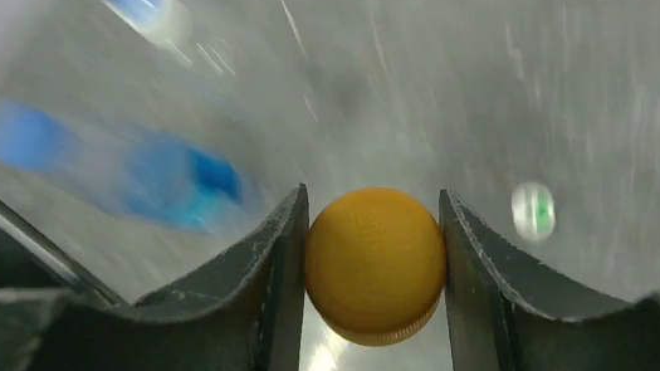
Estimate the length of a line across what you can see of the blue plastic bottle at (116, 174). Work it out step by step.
True size ≈ 9.7 cm
Opposite edges: (105, 210), (134, 123)
Size in pixels = √((134 − 105)² + (210 − 123)²) = 92 px
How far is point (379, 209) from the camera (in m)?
0.133
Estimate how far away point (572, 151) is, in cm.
39.8
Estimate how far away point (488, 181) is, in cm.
40.9
